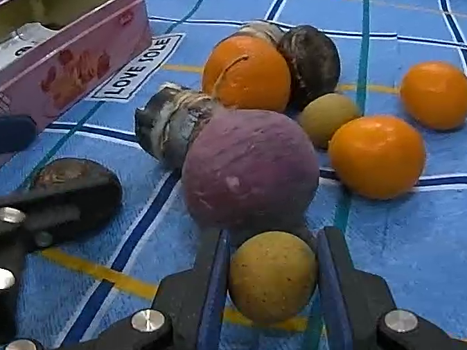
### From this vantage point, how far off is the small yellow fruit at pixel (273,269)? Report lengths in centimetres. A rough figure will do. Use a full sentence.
The camera sees the small yellow fruit at pixel (273,269) at a depth of 11 cm.

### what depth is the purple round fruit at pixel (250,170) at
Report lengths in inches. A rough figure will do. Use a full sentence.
The range from the camera to the purple round fruit at pixel (250,170) is 5 in.

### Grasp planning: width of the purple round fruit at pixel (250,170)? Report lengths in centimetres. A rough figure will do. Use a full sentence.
For the purple round fruit at pixel (250,170), the width is 5 cm.

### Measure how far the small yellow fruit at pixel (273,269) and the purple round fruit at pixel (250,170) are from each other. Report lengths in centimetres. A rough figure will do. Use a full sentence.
The Euclidean distance from the small yellow fruit at pixel (273,269) to the purple round fruit at pixel (250,170) measures 4 cm.

